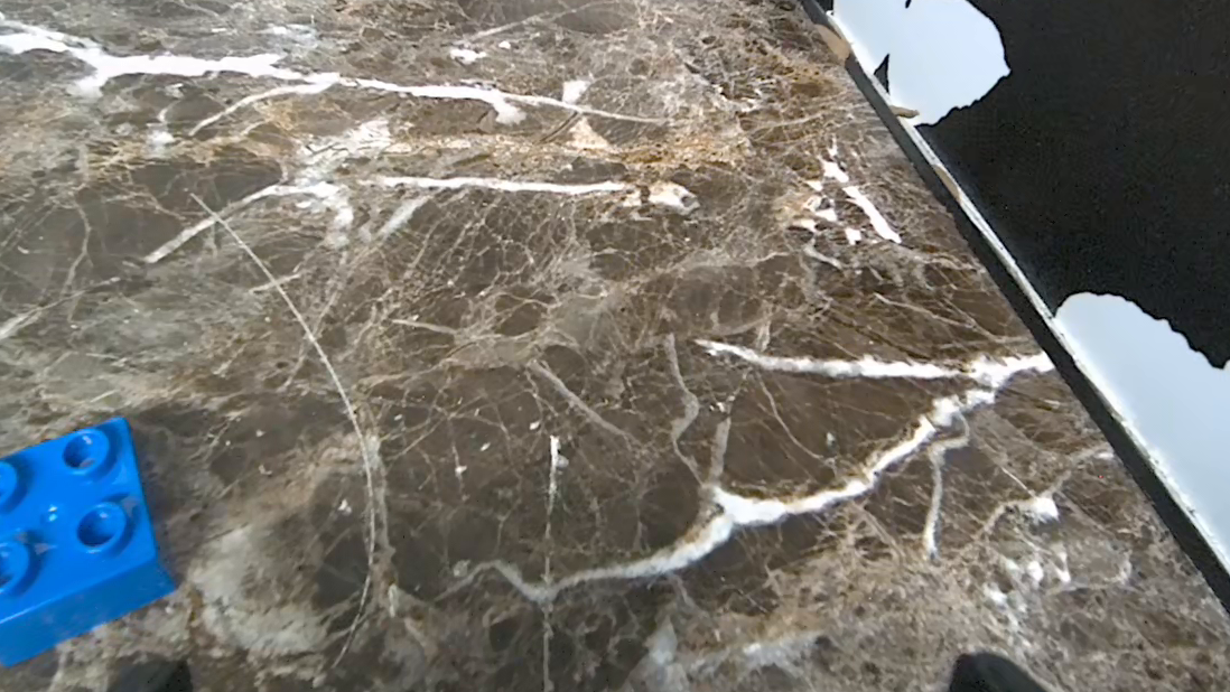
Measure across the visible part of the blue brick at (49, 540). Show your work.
Actual span ≈ 3.6 cm
Endpoints: (19, 452), (82, 633)
Apparent span = √((82 - 19)² + (633 - 452)²) = 192 px
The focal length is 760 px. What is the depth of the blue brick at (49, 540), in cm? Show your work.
Distance from the camera = focal length · actual span / apparent span = 760 · 3.6 / 192 = 14.2 cm
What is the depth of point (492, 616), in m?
0.169
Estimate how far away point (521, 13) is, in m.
0.310
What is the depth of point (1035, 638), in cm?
18.9
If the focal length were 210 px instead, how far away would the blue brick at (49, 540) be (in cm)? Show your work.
Distance from the camera = focal length · actual span / apparent span = 210 · 3.6 / 192 = 3.9 cm
